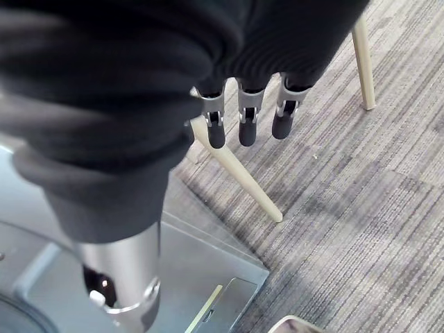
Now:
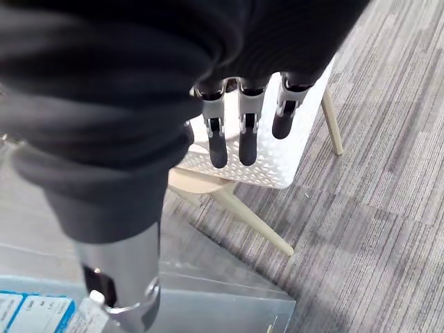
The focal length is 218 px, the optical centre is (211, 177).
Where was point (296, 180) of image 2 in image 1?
[306, 140]
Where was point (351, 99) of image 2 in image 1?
[399, 45]
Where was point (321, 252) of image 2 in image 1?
[317, 222]
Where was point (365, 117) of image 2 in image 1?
[413, 66]
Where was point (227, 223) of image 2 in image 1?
[218, 182]
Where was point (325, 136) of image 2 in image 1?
[355, 89]
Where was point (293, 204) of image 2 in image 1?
[296, 166]
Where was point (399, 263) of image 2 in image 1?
[421, 248]
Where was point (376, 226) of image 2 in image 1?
[399, 198]
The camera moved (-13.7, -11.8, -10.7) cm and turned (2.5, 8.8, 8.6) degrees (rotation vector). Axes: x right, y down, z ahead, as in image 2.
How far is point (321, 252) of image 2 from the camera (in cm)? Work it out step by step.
In image 1: (317, 222)
Lens distortion: small
Without the rotation = (317, 222) rotated by (-2.5, -8.8, -8.6) degrees = (285, 216)
Disparity in x = 285 − 321 = -36 px
Pixels from centre = 285 − 211 = 74 px
Depth = (focal length × move right − pixels from centre × move ahead) ÷ disparity = (218 × (-13.7) − 74 × (-10.7)) ÷ (-36) = (-2986.6 − (-791.8)) ÷ (-36) = -2194.8 ÷ (-36) = 61.0 cm
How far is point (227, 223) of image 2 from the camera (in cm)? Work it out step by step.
In image 1: (218, 182)
Lens distortion: small
Without the rotation = (218, 182) rotated by (-2.5, -8.8, -8.6) degrees = (186, 193)
Disparity in x = 186 − 227 = -41 px
Pixels from centre = 186 − 211 = -25 px
Depth = (focal length × move right − pixels from centre × move ahead) ÷ disparity = (218 × (-13.7) − (-25) × (-10.7)) ÷ (-41) = (-2986.6 − 267.5) ÷ (-41) = -3254.1 ÷ (-41) = 79.4 cm
